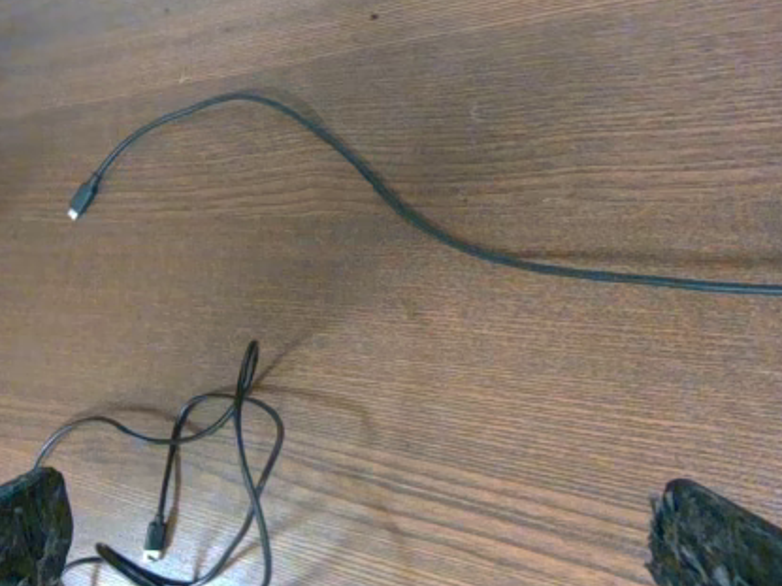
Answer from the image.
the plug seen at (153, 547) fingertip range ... 32.4 cm
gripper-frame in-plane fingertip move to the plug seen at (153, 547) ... left: 13.0 cm and down: 22.5 cm
